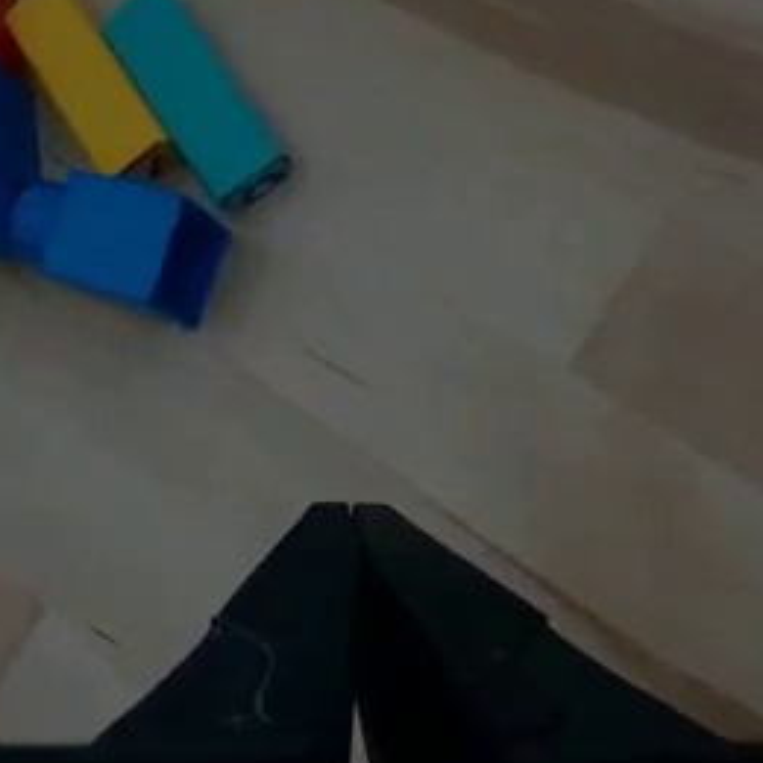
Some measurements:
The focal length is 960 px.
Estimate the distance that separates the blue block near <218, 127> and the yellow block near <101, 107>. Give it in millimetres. 40 mm
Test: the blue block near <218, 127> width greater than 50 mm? No
